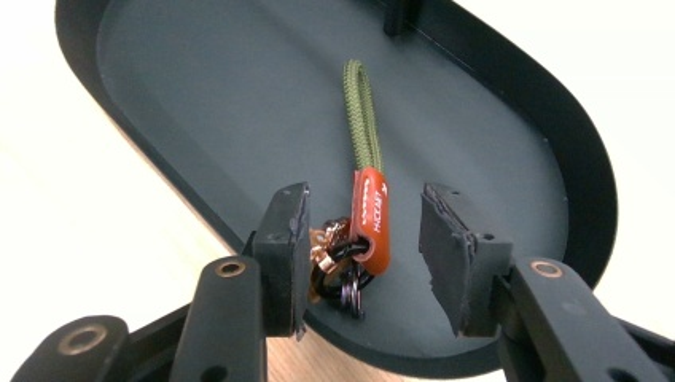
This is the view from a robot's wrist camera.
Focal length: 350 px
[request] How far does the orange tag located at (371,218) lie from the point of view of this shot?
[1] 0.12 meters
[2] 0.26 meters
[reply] 1
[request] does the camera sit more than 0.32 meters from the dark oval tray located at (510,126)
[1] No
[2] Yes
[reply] 1
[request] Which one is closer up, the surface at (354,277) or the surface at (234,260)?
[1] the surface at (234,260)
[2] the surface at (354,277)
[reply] 1
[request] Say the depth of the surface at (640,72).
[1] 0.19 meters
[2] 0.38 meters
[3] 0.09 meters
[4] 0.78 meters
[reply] 1
